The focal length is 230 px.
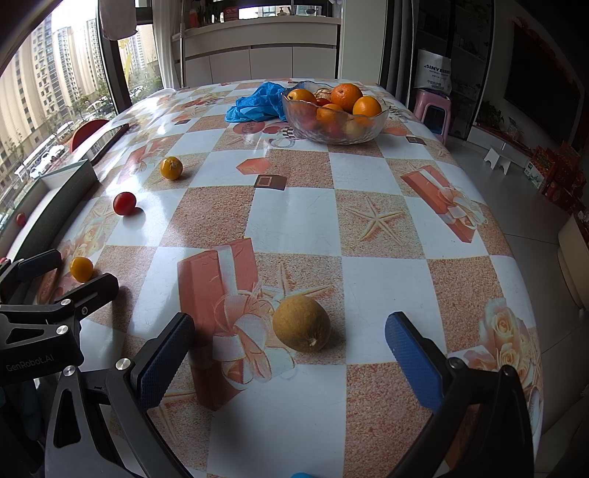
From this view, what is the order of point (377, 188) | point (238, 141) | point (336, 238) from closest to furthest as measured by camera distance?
point (336, 238)
point (377, 188)
point (238, 141)

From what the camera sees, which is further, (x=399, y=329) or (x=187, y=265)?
(x=187, y=265)

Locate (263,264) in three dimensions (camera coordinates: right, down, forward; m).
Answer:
(-0.016, 0.008, 0.138)

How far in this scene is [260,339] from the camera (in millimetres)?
110

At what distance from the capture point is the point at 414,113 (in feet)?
3.96

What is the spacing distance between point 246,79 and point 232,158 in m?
1.52

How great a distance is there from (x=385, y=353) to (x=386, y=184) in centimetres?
14.6

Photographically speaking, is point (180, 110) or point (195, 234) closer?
point (195, 234)

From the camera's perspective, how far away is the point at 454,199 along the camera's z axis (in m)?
0.17

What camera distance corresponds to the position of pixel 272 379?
0.320ft

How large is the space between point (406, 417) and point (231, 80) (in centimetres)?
179.7

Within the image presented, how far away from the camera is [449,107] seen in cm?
106.2

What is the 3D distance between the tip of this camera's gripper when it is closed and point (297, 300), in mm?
33

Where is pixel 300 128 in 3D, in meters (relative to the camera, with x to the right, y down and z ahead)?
(0.012, -0.132, 0.218)

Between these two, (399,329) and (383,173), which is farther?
(383,173)

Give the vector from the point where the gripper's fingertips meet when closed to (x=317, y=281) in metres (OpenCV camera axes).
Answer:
(0.016, -0.019, 0.001)

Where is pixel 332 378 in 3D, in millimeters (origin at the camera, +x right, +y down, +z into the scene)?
(21, 63, 97)

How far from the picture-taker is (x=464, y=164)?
1.30 meters

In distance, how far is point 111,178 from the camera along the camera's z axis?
0.697 ft

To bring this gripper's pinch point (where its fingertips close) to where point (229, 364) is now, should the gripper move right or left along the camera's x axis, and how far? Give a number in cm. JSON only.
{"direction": "left", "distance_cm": 3.1}

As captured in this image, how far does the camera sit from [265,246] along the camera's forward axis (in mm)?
146

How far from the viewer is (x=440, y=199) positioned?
17.2 cm

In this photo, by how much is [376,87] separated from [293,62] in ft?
3.61

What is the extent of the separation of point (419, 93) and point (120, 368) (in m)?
1.78

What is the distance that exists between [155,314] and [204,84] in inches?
69.29

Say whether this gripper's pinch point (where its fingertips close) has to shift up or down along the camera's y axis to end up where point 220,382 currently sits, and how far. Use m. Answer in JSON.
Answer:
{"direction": "down", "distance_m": 0.029}

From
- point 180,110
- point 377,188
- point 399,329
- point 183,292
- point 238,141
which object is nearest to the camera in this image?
point 399,329
